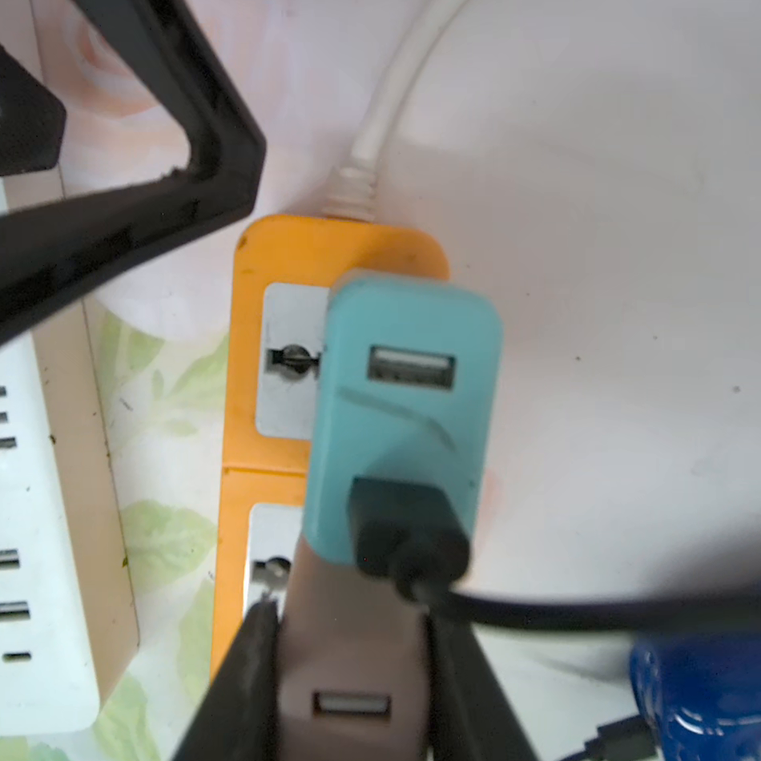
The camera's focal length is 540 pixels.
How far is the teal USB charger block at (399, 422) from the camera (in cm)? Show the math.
Physical span ~ 2.9 cm
Edges: (316, 413), (487, 433)
Span in pixels = sqrt((487 - 316)**2 + (433 - 413)**2) = 172 px
Distance = focal length * physical span / span in pixels = 540 * 2.9 / 172 = 9.1 cm
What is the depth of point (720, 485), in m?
0.158
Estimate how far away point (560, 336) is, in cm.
15.4
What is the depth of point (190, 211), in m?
0.096
